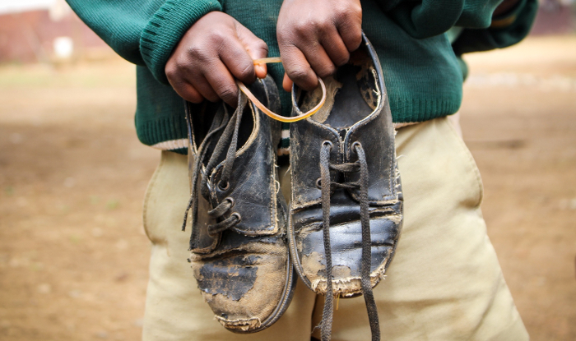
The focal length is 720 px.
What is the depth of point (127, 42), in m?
0.617
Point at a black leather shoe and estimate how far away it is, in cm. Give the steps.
Position in the image: (239, 213)
Opposite edges: (241, 94), (248, 331)
Size in the image = sqrt((248 - 241)^2 + (331 - 94)^2) = 237 px
Actual size: about 19.5 cm
Distance = focal length * actual size / size in the image = 720 * 19.5 / 237 = 59.2 cm
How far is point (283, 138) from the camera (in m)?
0.646
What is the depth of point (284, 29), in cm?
58.0
